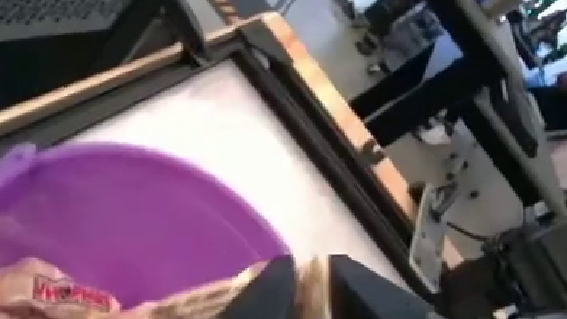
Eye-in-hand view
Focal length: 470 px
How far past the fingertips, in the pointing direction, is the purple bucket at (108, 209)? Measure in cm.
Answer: Estimated 7.6 cm.
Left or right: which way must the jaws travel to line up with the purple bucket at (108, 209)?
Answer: That's left.
